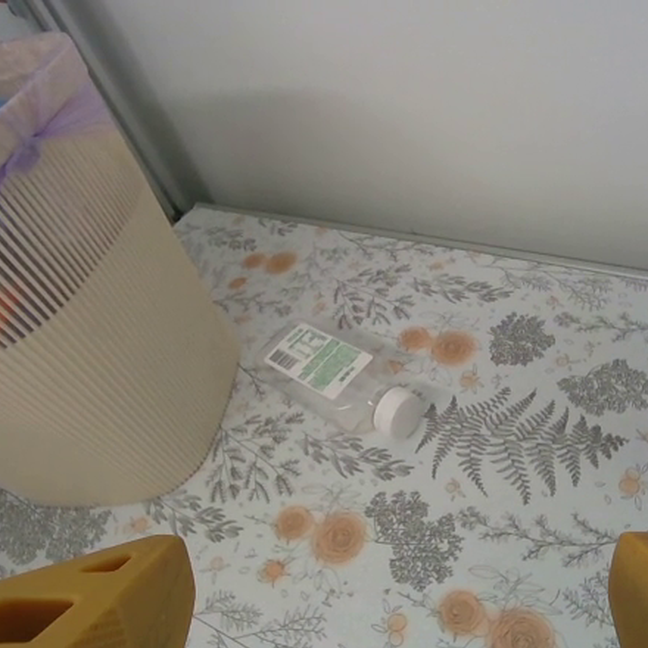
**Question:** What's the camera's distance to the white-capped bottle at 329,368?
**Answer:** 49.1 centimetres

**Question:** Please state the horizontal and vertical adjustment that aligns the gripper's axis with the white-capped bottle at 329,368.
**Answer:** left 5.8 centimetres / down 15.8 centimetres

